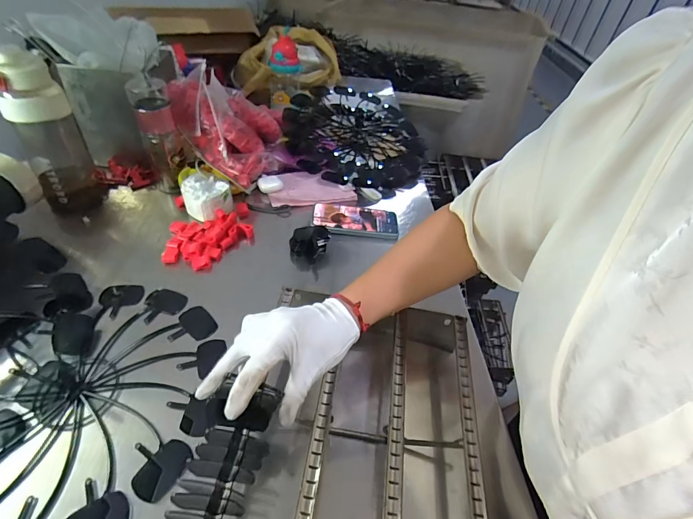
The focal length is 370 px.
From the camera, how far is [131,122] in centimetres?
71.2

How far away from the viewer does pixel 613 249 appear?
9.64 inches

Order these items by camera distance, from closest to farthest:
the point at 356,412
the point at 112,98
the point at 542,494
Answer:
the point at 542,494 → the point at 356,412 → the point at 112,98

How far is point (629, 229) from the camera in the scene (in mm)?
235

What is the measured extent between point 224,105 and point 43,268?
42.0 cm

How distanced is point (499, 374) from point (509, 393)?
76 millimetres

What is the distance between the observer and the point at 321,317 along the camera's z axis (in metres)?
0.381

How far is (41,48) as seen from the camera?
631 mm

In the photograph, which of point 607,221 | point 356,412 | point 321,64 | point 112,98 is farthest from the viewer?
point 321,64

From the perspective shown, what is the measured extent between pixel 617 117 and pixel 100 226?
0.782m

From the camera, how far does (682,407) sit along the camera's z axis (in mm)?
214

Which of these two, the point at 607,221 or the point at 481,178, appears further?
the point at 481,178

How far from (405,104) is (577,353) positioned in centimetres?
132.4

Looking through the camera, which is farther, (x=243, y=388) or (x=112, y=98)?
(x=112, y=98)

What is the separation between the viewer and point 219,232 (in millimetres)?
626

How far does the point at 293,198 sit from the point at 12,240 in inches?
17.26

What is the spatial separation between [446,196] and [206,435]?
119.1 centimetres

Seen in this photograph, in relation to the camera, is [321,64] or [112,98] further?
[321,64]

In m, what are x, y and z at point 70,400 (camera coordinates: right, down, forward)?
(-0.318, 0.162, 0.429)

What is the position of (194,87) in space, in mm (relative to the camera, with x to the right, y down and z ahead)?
(-287, -324, 704)

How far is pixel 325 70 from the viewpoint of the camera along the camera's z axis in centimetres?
103.9

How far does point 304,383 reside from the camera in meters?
0.360

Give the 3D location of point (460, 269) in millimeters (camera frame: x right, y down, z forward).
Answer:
(135, 12, 441)
